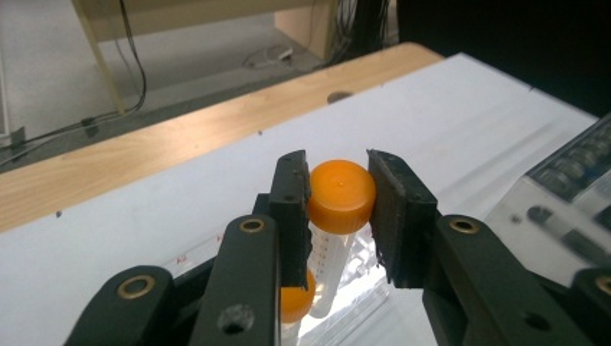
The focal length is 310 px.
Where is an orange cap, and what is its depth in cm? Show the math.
Pixel: (340, 203)
Edges: (340, 234), (344, 160)
Size in the image = √((344 - 340)² + (234 - 160)²) = 74 px
Real size ≈ 2.4 cm
Depth = focal length × real size / size in the image = 310 × 2.4 / 74 = 10.1 cm
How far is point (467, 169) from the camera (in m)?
0.338
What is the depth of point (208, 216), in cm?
27.4
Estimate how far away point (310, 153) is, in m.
0.337
